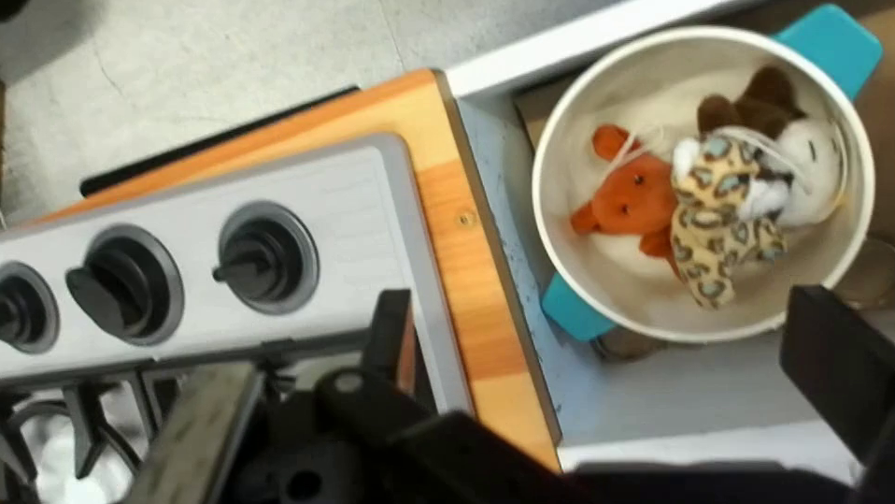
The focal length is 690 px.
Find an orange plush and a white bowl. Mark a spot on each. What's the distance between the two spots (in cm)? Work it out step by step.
Orange plush: at (629, 208), depth ≈ 29.8 cm
White bowl: at (642, 89), depth ≈ 30.8 cm
Offset across the image ≈ 5.4 cm
Depth offset = 30.8 - 29.8 = 1.0 cm
Total distance = √(offset across the image² + depth offset²) = √(5.4² + 1.0²) = 5.5 cm
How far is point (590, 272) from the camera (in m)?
0.296
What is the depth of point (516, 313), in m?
0.274
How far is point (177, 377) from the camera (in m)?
0.316
